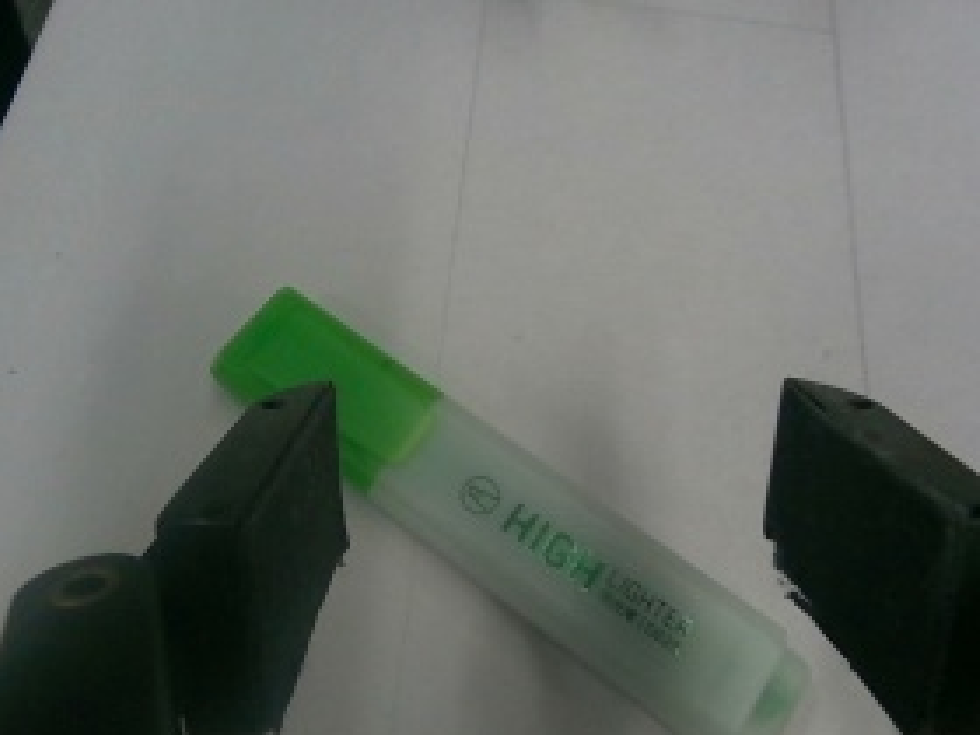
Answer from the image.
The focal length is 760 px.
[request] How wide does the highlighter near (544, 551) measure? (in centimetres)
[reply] 2.4cm
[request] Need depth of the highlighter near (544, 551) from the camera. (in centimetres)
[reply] 13.3cm
